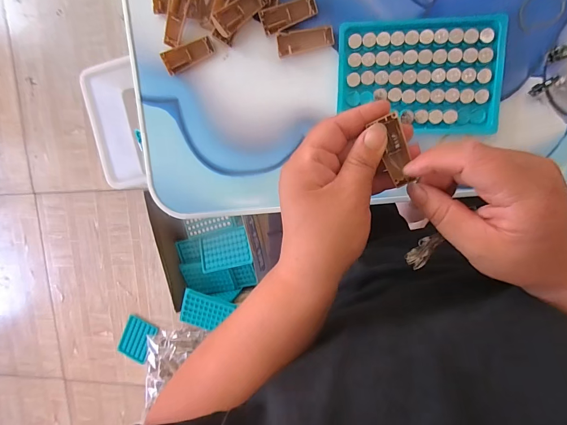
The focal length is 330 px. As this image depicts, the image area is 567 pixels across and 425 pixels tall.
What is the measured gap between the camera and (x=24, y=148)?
0.954 m

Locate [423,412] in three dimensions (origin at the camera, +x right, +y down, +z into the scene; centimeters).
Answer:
(7.0, 10.0, 16.3)

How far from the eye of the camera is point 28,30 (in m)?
0.904

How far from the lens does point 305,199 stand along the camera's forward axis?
20.5 cm

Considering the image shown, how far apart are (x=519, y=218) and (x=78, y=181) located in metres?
1.050

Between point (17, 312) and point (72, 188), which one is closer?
point (72, 188)

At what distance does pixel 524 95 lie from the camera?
271 millimetres

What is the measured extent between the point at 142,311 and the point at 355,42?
0.949 meters

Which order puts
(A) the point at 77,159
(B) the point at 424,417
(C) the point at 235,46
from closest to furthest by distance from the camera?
(B) the point at 424,417 < (C) the point at 235,46 < (A) the point at 77,159

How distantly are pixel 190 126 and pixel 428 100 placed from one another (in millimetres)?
220

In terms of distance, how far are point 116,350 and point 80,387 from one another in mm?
222

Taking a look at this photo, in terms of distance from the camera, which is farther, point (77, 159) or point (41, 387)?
point (41, 387)

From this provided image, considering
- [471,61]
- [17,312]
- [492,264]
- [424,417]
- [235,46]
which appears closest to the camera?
[424,417]

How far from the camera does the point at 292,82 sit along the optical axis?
0.990ft

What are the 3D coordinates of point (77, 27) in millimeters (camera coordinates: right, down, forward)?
(-562, -504, 889)

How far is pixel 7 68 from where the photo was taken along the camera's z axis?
3.066 ft

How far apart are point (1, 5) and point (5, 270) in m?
0.775

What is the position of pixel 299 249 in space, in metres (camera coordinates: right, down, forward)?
(0.010, 0.024, 0.208)

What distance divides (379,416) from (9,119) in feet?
3.937

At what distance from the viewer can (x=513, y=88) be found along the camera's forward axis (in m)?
0.275

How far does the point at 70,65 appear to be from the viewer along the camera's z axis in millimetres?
898

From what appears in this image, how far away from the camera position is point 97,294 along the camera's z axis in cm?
98.5

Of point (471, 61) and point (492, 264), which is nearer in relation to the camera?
point (492, 264)
